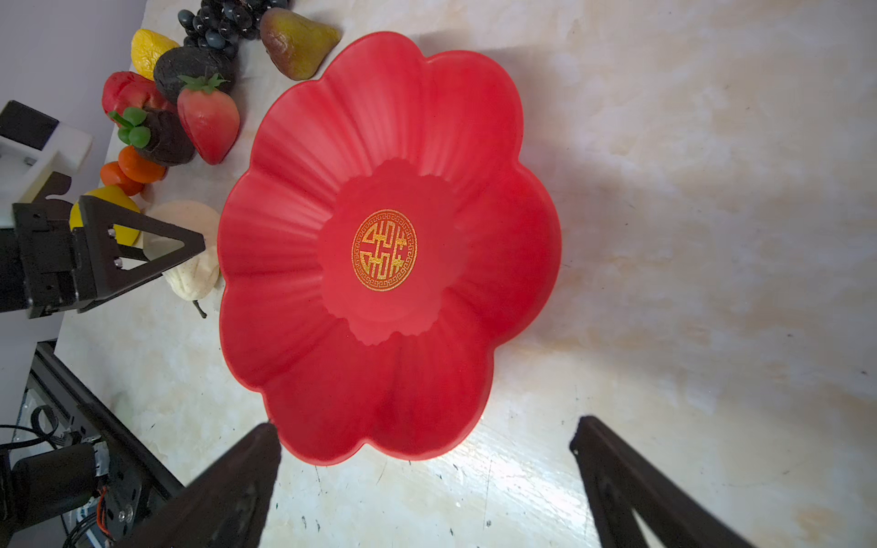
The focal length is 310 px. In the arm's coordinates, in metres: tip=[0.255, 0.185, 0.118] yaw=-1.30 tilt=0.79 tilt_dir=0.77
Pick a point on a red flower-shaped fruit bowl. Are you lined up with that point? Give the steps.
Red flower-shaped fruit bowl: at (391, 227)
Spot straight below the gripper: (481, 403)
Offset right in the picture ≈ -0.082 m
Offset up in the picture ≈ 0.106 m
Picture right, in the arm's axes = (cos(yaw), sin(yaw)) = (cos(-1.30), sin(-1.30)) = (0.267, -0.964)
Picture up, in the arm's axes = (-sin(yaw), cos(yaw)) = (0.964, 0.267)
Move = offset right × picture right + offset up × picture up = -0.082 × (0.267, -0.964) + 0.106 × (0.964, 0.267) = (0.080, 0.107) m
Target = tip + move = (0.255, 0.185) + (0.080, 0.107) = (0.335, 0.292) m
Length of the move = √(0.080² + 0.107²) = 0.134 m
Lined up (within 0.02 m)? 0.134 ≥ 0.02, so no
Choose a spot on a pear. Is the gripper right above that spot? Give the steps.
Pear: at (299, 40)
Spot straight below the gripper: (481, 403)
Offset right in the picture ≈ -0.159 m
Offset up in the picture ≈ 0.264 m
Picture right, in the arm's axes = (cos(yaw), sin(yaw)) = (cos(-1.30), sin(-1.30)) = (0.267, -0.964)
Picture up, in the arm's axes = (-sin(yaw), cos(yaw)) = (0.964, 0.267)
Move = offset right × picture right + offset up × picture up = -0.159 × (0.267, -0.964) + 0.264 × (0.964, 0.267) = (0.212, 0.224) m
Target = tip + move = (0.255, 0.185) + (0.212, 0.224) = (0.467, 0.409) m
Length of the move = √(0.212² + 0.224²) = 0.308 m
Lined up (within 0.02 m)? 0.308 ≥ 0.02, so no
